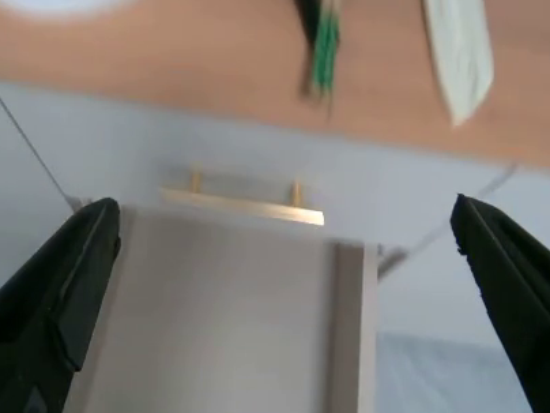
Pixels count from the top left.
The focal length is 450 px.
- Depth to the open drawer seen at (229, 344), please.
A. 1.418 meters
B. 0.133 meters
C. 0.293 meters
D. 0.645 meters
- D
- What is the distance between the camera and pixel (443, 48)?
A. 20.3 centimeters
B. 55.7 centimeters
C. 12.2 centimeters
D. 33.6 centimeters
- D
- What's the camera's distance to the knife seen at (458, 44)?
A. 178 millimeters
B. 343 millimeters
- B
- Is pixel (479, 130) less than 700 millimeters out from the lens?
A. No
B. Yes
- B
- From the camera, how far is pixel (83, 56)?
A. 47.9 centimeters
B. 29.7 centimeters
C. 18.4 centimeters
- B
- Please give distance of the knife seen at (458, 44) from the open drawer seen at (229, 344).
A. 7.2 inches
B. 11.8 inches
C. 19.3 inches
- C
